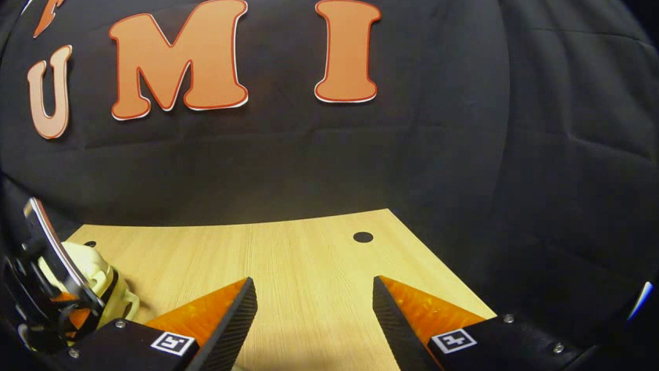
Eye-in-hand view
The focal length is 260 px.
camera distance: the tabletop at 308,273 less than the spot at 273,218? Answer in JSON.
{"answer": true}
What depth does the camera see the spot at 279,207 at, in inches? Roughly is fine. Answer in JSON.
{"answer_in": 27}
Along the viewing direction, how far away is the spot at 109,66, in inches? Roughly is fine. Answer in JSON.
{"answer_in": 15}
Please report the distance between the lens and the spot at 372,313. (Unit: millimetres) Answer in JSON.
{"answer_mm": 401}
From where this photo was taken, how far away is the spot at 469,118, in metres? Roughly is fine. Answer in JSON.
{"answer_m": 0.69}
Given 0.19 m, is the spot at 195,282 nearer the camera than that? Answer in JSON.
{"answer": false}
